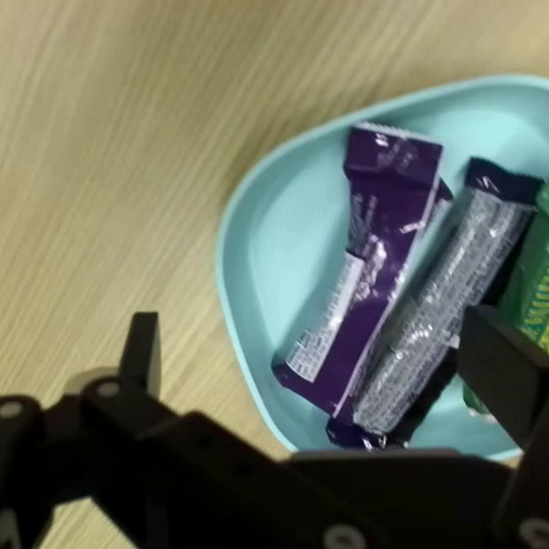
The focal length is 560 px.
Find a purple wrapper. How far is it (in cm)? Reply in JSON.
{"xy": [399, 189], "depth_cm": 23.8}
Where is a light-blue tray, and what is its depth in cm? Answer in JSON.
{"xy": [521, 120], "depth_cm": 25.0}
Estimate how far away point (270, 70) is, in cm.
25.4
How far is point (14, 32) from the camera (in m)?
0.26
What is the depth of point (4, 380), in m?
0.32
